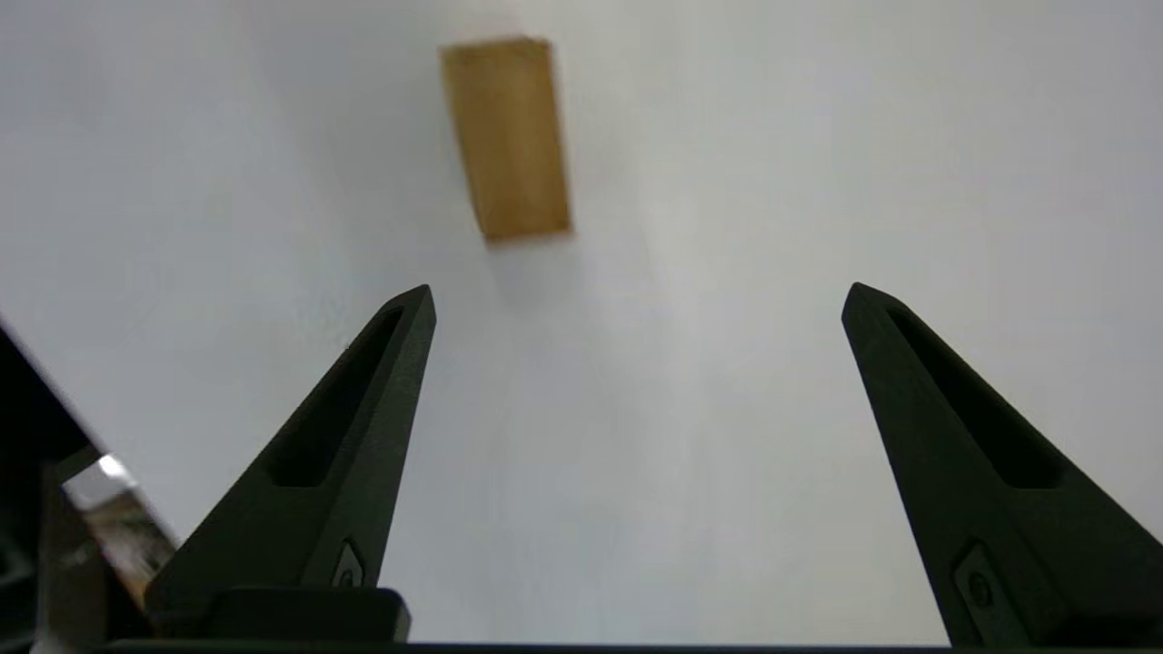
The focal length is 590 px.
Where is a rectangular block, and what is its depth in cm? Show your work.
Pixel: (507, 136)
Edge pixels: (494, 39), (518, 239)
Apparent size = sqrt((518 - 494)^2 + (239 - 39)^2) = 201 px
Actual size: about 6.3 cm
Depth = focal length * actual size / apparent size = 590 * 6.3 / 201 = 18.5 cm
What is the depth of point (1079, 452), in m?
0.345
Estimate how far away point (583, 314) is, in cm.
26.6
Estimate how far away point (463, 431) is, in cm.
27.3
